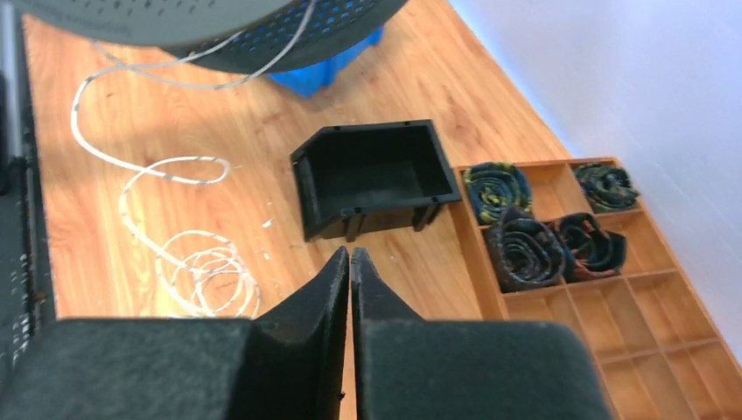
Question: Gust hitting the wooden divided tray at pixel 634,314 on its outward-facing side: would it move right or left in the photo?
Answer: left

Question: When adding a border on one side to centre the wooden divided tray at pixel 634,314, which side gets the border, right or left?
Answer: right

